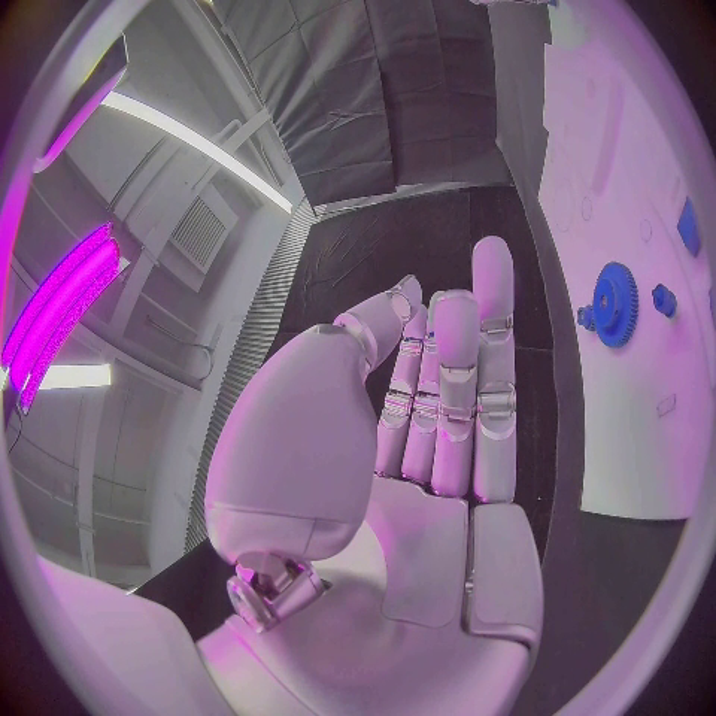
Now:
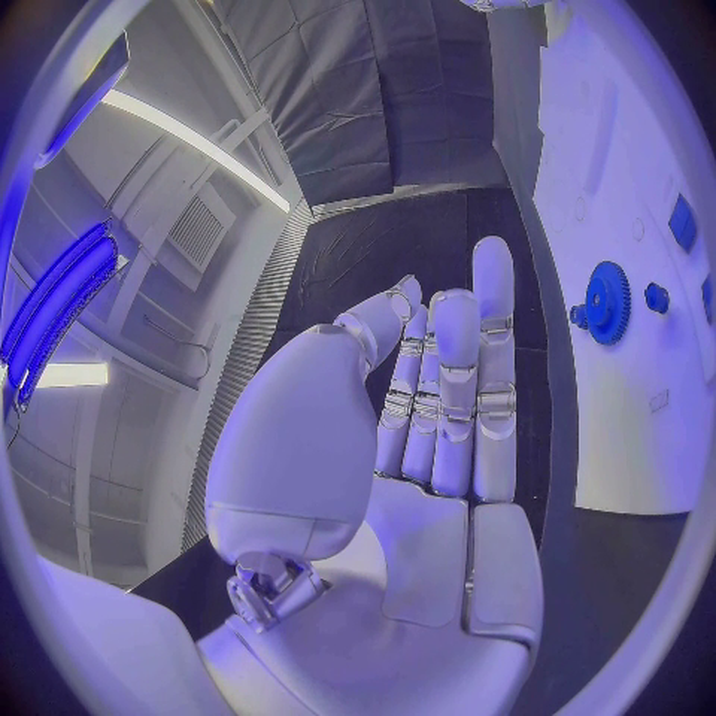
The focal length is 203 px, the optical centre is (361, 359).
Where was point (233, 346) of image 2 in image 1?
[236, 347]
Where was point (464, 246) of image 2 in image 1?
[467, 246]
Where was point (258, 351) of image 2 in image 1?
[260, 351]
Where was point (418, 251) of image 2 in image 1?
[421, 250]
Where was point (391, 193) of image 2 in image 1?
[393, 192]
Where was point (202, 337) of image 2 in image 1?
[205, 338]
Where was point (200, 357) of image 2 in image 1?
[203, 357]
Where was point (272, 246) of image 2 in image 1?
[274, 247]
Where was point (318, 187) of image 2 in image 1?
[320, 187]
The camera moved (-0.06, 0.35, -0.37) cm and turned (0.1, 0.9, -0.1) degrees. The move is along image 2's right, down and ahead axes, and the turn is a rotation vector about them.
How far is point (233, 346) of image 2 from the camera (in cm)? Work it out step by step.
Same point in image 1: (236, 347)
Lens distortion: too large to triangulate
Depth ≈ 124.4 cm
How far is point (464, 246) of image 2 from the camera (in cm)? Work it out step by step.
Same point in image 1: (467, 246)
Lens distortion: too large to triangulate
Depth ≈ 82.3 cm
